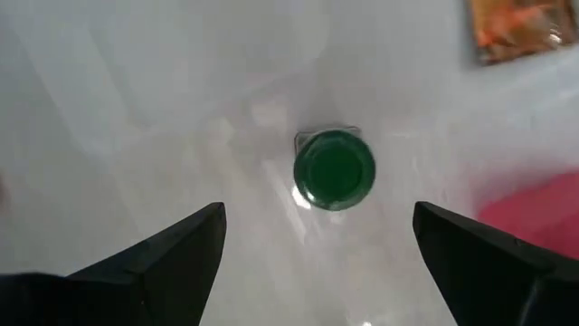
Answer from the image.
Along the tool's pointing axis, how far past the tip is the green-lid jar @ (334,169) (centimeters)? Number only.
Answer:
4.0
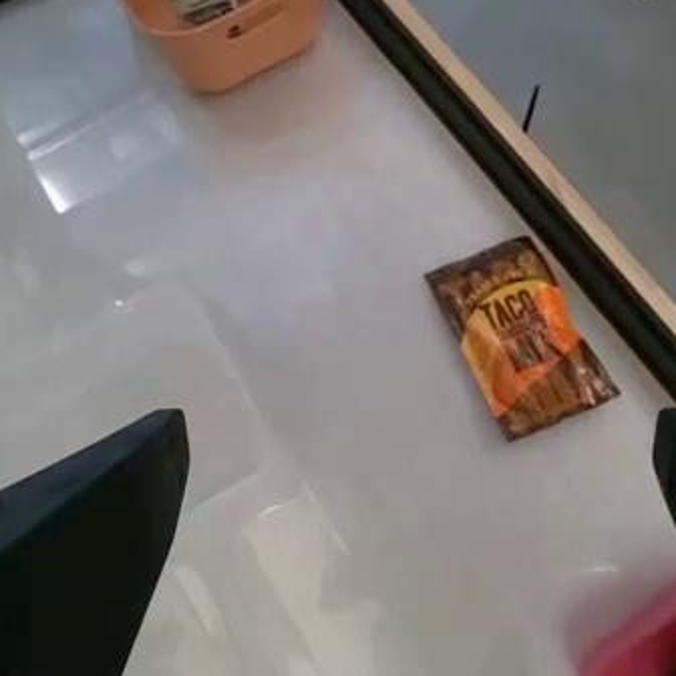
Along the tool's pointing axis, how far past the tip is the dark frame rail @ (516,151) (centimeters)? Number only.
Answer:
37.5
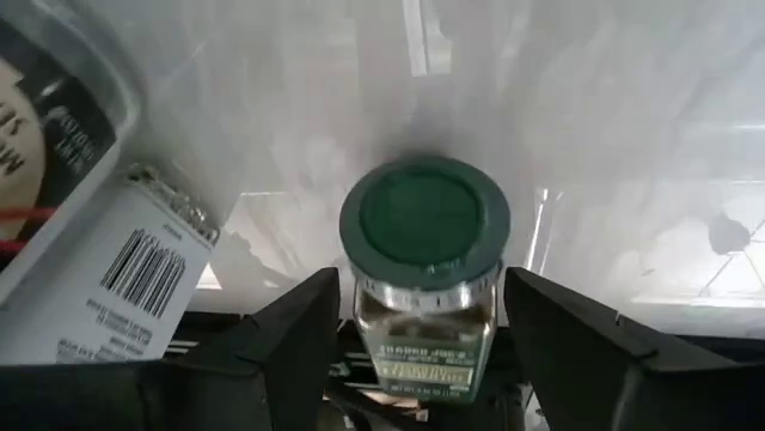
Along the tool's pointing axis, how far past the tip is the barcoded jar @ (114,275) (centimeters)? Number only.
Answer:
0.9
